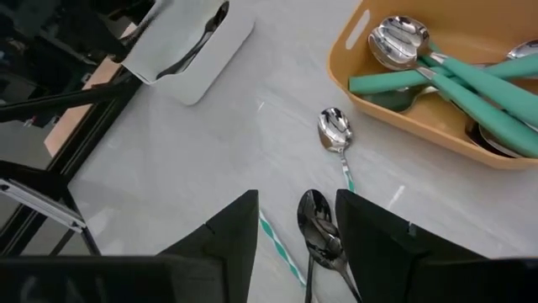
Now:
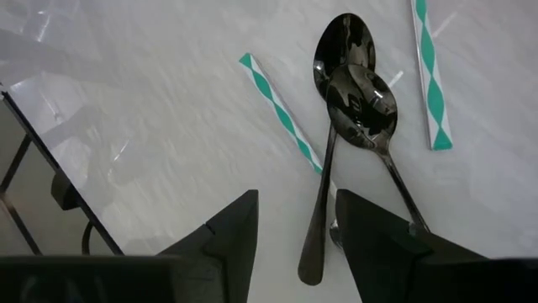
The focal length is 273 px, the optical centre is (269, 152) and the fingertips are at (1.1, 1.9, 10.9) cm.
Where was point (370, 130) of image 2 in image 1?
[329, 257]
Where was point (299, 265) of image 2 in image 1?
out of view
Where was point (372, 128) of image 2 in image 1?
[333, 256]
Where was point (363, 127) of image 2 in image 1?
[326, 255]
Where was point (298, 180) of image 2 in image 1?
[292, 293]
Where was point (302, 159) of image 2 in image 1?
[293, 278]
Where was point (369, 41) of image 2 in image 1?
[326, 205]
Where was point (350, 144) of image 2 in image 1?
[322, 267]
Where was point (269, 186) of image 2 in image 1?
[273, 297]
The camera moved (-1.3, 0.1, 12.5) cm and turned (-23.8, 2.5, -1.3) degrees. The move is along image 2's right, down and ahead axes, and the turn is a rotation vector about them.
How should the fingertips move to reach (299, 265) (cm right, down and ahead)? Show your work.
Match in image 1: out of view, so can't triangulate
Depth ≈ 18.9 cm
Right of the camera = (x - centre x) * depth / focal length = (299 - 269) * 18.9 / 273 = 2.1 cm
Down from the camera = (y - centre y) * depth / focal length = (265 - 152) * 18.9 / 273 = 7.8 cm
Offset = (right, down, depth) - fingertips = (2.1, 7.8, 18.9) - (1.1, 1.9, 10.9) = (1.0, 5.9, 8.0) cm
Would the fingertips close on that exact spot? no
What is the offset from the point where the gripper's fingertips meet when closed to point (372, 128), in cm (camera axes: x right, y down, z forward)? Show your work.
Match in image 1: (333, 256)
Lens distortion: small
Corrected for the turn = (333, 256) rotated by (23.8, -2.5, 1.3) degrees = (316, 139)
Shift in x = 316 - 372 = -56 px
Pixels from centre = 316 - 269 = 47 px
Depth = (focal length * move right - pixels from centre * move ahead) / shift = (273 * (-1.3) - 47 * 12.5) / (-56) = (-354.9 - 587.5) / (-56) = -942.4 / (-56) = 16.8 cm
Right of the camera = (x - centre x) * depth / focal length = (372 - 269) * 16.8 / 273 = 6.3 cm
Down from the camera = (y - centre y) * depth / focal length = (128 - 152) * 16.8 / 273 = -1.5 cm
Offset = (right, down, depth) - fingertips = (6.3, -1.5, 16.8) - (1.1, 1.9, 10.9) = (5.2, -3.4, 5.9) cm
Would the fingertips close on that exact spot? no
